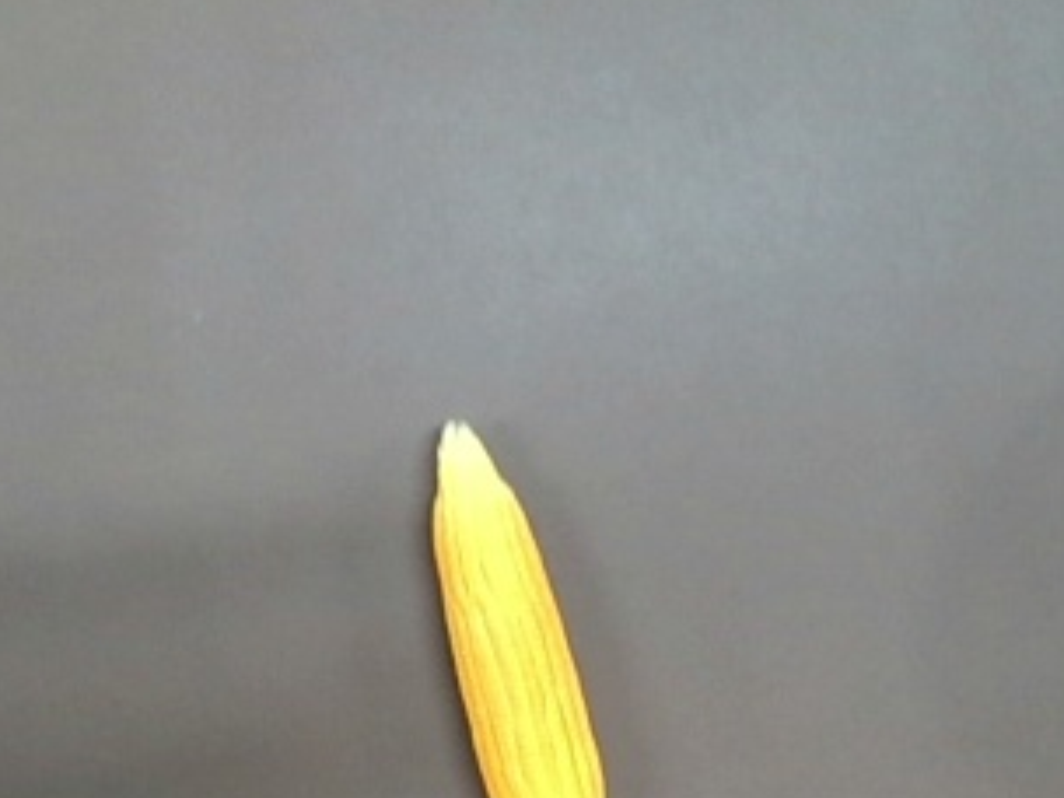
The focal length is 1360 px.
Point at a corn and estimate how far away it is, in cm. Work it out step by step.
Position in the image: (537, 750)
Endpoints: (456, 674), (568, 646)
Span in the image = sqrt((568 - 456)**2 + (674 - 646)**2) = 115 px
Actual span ~ 4.8 cm
Distance = focal length * actual span / span in the image = 1360 * 4.8 / 115 = 56.8 cm
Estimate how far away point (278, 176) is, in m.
0.554
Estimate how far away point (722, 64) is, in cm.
54.6
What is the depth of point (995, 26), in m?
0.544
